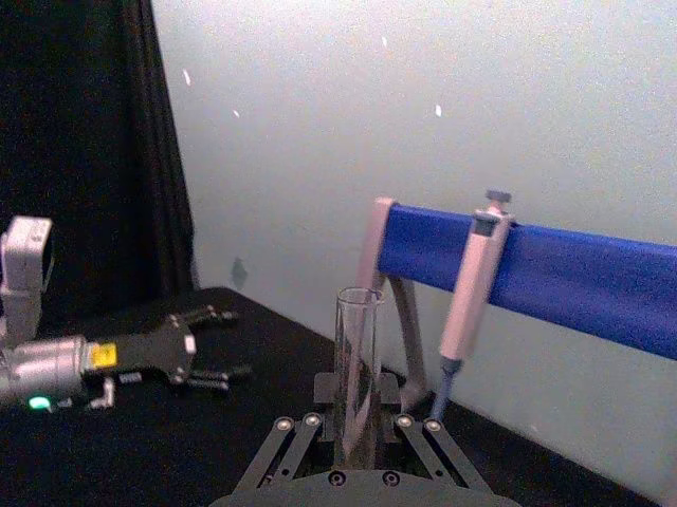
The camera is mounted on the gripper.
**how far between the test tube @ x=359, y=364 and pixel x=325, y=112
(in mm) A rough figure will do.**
527 mm

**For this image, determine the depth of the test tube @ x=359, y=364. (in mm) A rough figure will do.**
140 mm

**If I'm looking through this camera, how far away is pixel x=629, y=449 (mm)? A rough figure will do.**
402 mm

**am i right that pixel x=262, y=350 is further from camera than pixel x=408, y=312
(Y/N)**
Y

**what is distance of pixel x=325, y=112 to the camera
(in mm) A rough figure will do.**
606 mm

